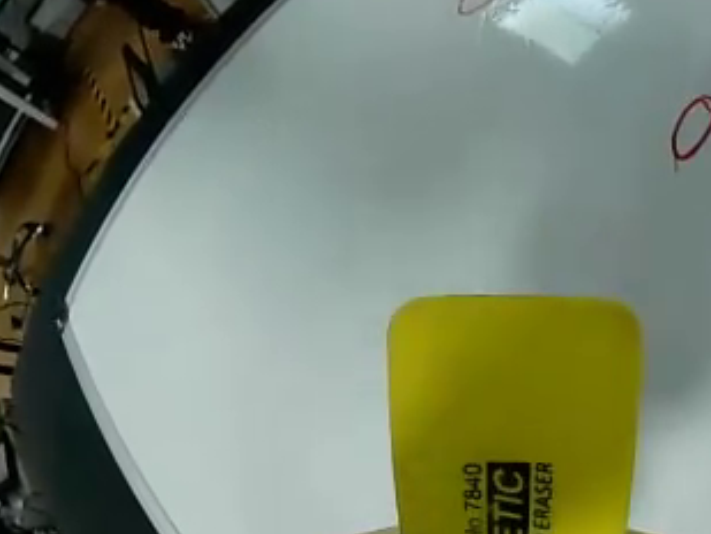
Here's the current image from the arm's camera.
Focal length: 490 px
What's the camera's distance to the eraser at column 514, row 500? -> Approximately 80 mm.
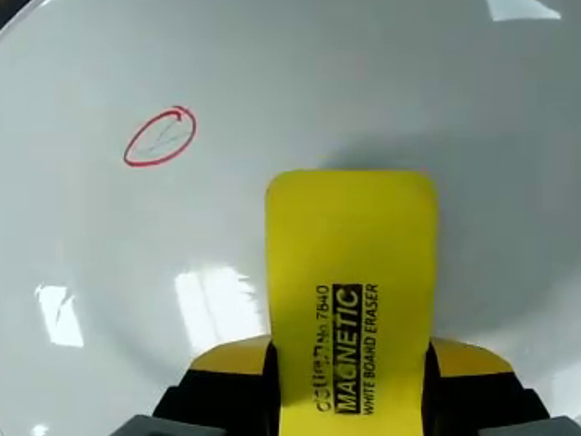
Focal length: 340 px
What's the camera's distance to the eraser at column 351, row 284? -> Approximately 88 mm.
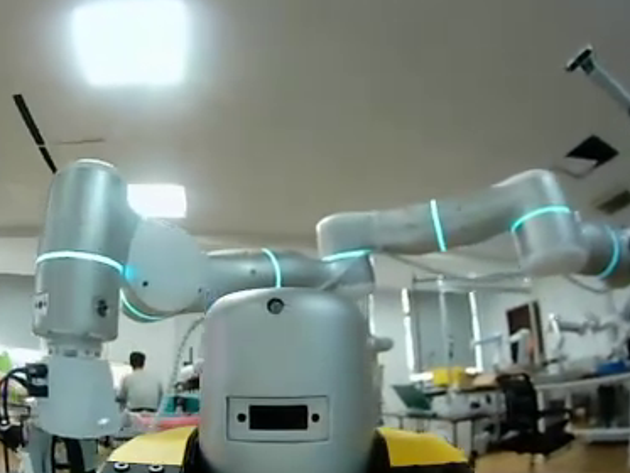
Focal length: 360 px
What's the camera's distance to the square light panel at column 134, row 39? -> Approximately 1491 mm.
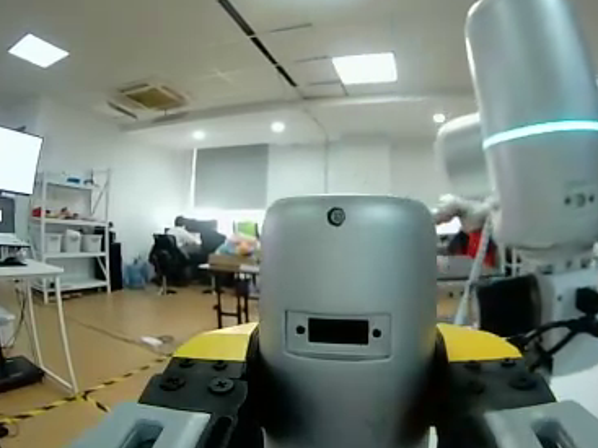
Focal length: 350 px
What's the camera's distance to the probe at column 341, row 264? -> Approximately 82 mm.
